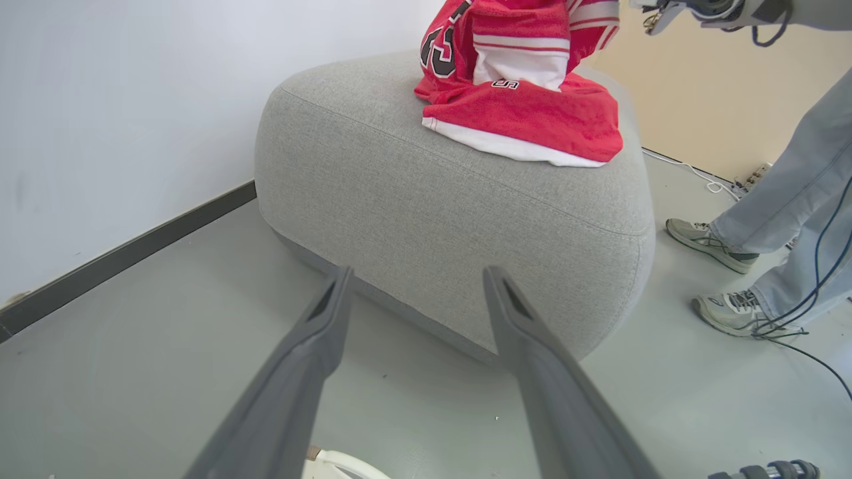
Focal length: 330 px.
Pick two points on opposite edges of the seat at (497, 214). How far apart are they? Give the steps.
Real span: about 50.8 cm
Edge pixels: (255, 153), (654, 254)
Span in the image = sqrt((654 - 255)^2 + (254 - 153)^2) = 412 px
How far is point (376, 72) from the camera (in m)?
0.444
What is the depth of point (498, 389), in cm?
50.2
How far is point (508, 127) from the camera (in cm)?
33.4
